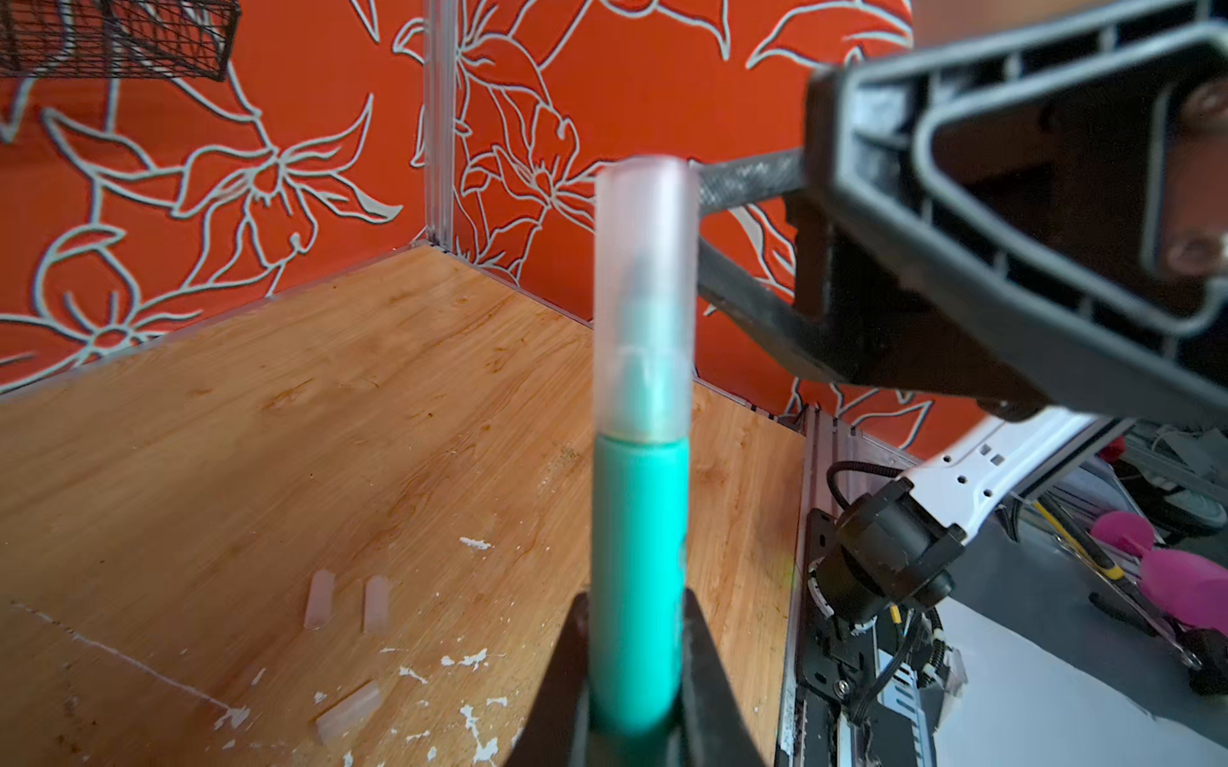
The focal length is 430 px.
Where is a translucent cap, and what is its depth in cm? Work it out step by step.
Position in the image: (645, 187)
Opposite edges: (594, 298), (695, 300)
Apparent span = √((695 - 594)² + (300 - 298)²) = 101 px
Real span ≈ 1.4 cm
Distance = focal length × real span / apparent span = 430 × 1.4 / 101 = 6.0 cm
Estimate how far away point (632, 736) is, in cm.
6.4
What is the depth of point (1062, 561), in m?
0.58
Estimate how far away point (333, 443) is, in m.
0.43
